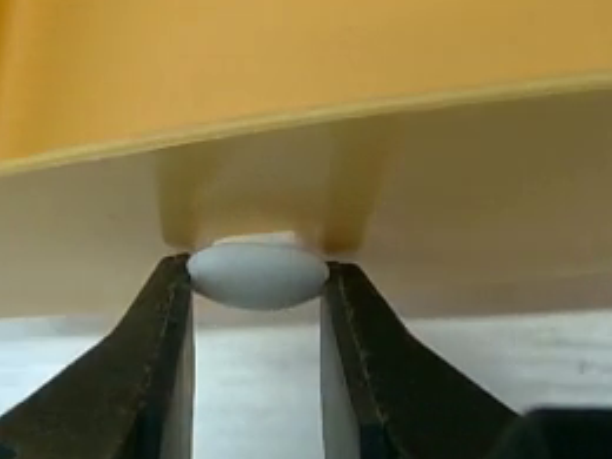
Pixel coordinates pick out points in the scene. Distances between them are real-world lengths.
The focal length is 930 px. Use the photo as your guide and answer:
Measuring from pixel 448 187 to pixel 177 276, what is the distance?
0.043 metres

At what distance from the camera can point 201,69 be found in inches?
8.24

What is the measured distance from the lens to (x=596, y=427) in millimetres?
38

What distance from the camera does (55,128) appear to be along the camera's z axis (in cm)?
22.1

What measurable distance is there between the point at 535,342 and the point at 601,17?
0.065m

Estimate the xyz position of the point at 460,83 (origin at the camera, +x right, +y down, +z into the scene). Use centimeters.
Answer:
(3.1, -3.0, 18.9)

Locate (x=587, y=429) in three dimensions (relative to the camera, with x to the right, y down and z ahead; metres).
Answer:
(0.011, 0.008, 0.038)

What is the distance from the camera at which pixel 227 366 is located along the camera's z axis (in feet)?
0.654

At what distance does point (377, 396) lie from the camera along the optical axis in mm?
93

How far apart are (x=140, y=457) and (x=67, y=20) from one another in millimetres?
168

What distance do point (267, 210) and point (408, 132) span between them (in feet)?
0.100

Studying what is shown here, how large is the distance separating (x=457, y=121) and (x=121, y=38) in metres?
0.135

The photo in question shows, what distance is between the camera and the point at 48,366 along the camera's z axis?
0.704 ft

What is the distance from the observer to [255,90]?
0.664 ft

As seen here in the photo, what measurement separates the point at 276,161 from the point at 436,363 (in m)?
0.032

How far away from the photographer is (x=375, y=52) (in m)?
0.196

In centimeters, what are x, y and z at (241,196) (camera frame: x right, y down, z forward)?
(-0.9, -0.5, 12.8)

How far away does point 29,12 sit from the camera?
0.230 meters
